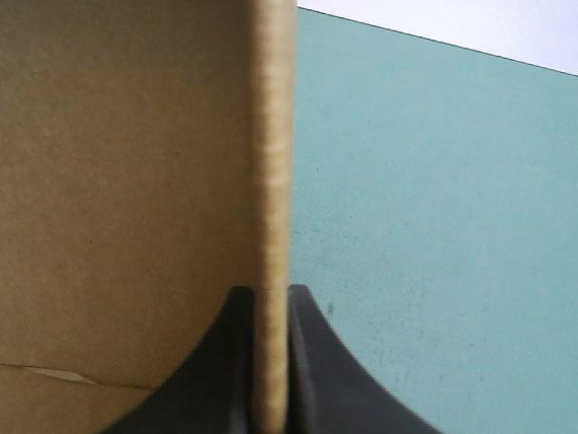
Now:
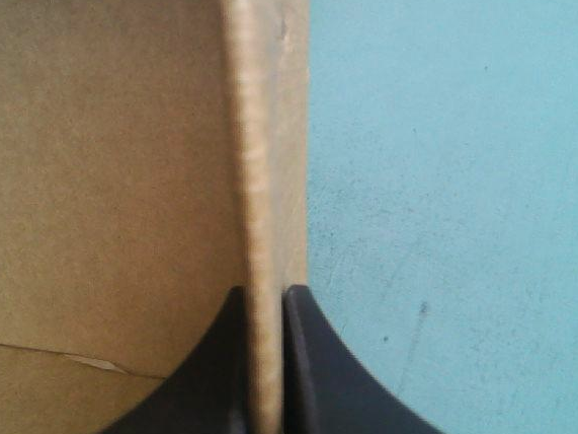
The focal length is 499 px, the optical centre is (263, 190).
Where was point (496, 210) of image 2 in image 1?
[382, 228]
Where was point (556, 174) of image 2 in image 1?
[425, 199]
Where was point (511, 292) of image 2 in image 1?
[398, 291]
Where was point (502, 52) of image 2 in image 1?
[378, 109]
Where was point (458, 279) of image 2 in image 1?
[356, 284]
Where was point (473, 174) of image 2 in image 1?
[362, 201]
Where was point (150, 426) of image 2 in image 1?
on the gripper
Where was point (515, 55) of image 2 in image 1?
[388, 111]
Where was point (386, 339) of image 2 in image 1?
hidden
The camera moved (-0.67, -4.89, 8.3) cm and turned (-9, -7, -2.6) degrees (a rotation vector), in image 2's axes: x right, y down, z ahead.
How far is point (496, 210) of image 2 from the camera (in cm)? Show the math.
Match in image 1: (382, 228)
Lens distortion: small
With the camera's turn undone = (382, 228) rotated by (9, 7, 2.6) degrees = (449, 156)
Shift in y = 156 - 210 = -54 px
Pixels from centre = 156 - 190 = -34 px
Depth = (focal length * move down - pixels from centre * move ahead) / shift = (499 * (-4.89) - (-34) * 8.3) / (-54) = (-2440.11 - (-282.2)) / (-54) = -2157.91 / (-54) = 40.0 cm
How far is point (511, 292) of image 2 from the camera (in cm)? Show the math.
Match in image 1: (398, 291)
Lens distortion: small
With the camera's turn undone = (398, 291) rotated by (9, 7, 2.6) degrees = (459, 221)
Shift in y = 221 - 292 = -71 px
Pixels from centre = 221 - 190 = 31 px
Depth = (focal length * move down - pixels from centre * move ahead) / shift = (499 * (-4.89) - 31 * 8.3) / (-71) = (-2440.11 - 257.3) / (-71) = -2697.41 / (-71) = 38.0 cm
